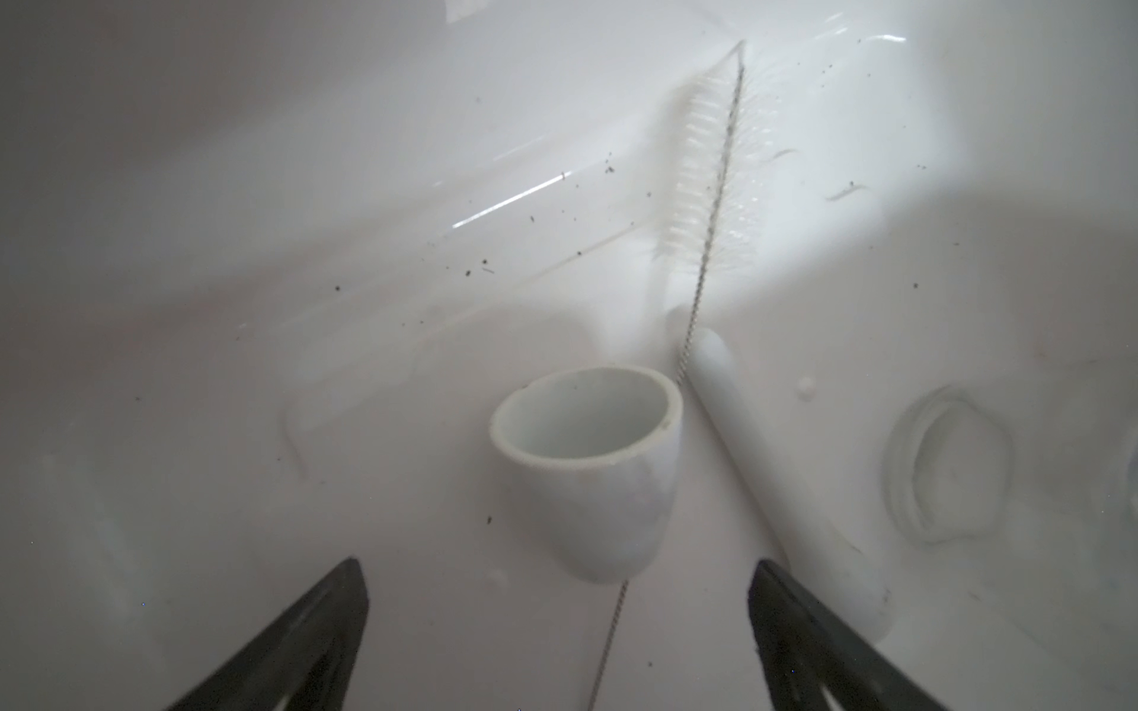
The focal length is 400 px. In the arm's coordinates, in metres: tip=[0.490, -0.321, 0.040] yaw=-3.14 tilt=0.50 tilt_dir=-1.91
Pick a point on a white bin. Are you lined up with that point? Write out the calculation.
White bin: at (245, 185)
Where the gripper would land: (540, 554)
Gap right in the picture: about -0.068 m
Gap up in the picture: about 0.086 m
Picture right, in the arm's axes = (cos(yaw), sin(yaw)) = (cos(-3.14), sin(-3.14)) = (-1.000, -0.002)
Picture up, in the arm's axes = (-sin(yaw), cos(yaw)) = (0.002, -1.000)
Move = gap right * picture right + gap up * picture up = -0.068 * (-1.000, -0.002) + 0.086 * (0.002, -1.000) = (0.068, -0.086) m
New position = tip + move = (0.490, -0.321) + (0.068, -0.086) = (0.558, -0.407) m
Length of the move = sqrt(0.068^2 + (-0.086)^2) = 0.110 m
Lined up (within 0.02 m)? 0.110 >= 0.02, so no
